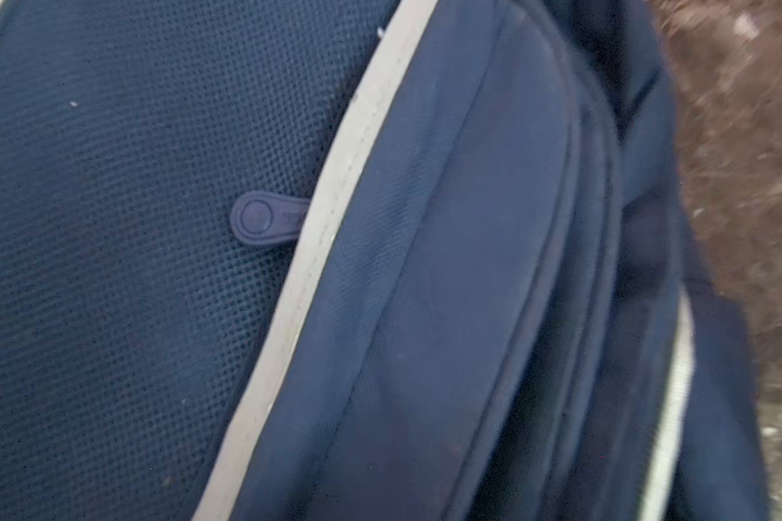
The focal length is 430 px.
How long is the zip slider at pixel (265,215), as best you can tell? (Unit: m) 0.018
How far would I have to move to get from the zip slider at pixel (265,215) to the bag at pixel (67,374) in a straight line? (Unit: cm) 5.9
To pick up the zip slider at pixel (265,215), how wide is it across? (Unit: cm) 1.3
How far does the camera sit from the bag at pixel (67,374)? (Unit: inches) 4.1
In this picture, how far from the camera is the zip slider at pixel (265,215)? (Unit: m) 0.107
